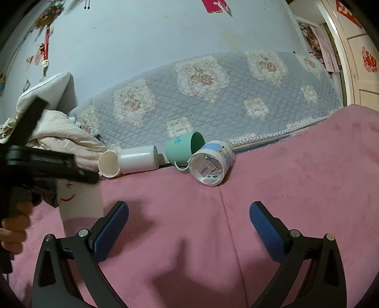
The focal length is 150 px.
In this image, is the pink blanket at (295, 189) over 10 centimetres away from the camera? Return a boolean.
True
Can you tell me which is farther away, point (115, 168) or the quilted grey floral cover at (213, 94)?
quilted grey floral cover at (213, 94)
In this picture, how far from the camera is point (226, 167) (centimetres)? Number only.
29.3
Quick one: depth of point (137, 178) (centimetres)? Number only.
37.1
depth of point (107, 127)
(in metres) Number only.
0.550
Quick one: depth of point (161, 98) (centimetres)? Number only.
50.9
